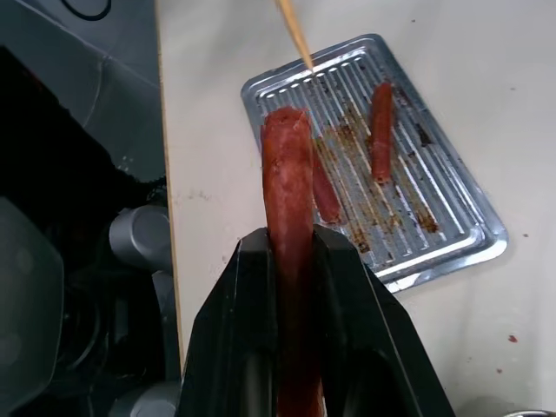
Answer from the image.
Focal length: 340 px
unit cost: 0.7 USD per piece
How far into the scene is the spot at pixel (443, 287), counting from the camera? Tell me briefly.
23.2 cm from the camera.

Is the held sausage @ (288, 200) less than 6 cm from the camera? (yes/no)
No.

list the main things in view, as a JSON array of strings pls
["gripper", "sausages", "metal tray", "wooden stick", "white table"]

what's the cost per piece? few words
0.7 USD

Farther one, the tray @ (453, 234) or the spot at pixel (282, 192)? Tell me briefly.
It would be the tray @ (453, 234).

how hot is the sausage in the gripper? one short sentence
I can't tell its temperature from a photo.

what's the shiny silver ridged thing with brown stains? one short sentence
It's a metal tray.

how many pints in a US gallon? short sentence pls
There are 8 US pints in a US gallon.

